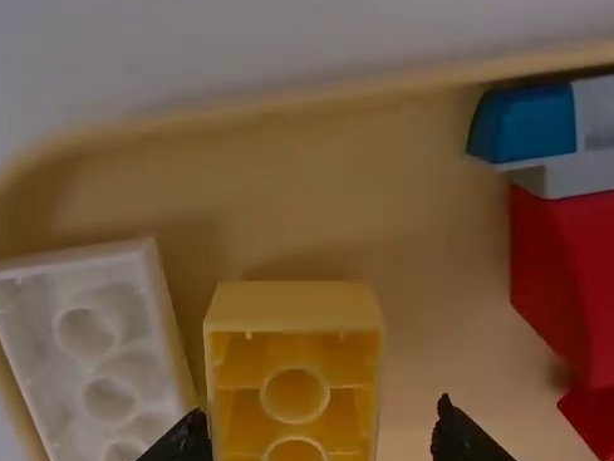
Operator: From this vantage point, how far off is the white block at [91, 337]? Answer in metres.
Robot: The camera is 0.101 m from the white block at [91, 337].
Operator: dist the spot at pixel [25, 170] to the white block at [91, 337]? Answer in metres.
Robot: That's roughly 0.035 m.
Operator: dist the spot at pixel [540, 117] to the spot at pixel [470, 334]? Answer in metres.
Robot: About 0.053 m apart.
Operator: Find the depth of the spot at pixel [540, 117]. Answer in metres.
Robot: About 0.088 m from the camera.
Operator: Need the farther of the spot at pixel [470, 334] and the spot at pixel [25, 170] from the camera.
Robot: the spot at pixel [470, 334]
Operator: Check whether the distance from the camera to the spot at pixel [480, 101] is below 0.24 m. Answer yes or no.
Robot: Yes.
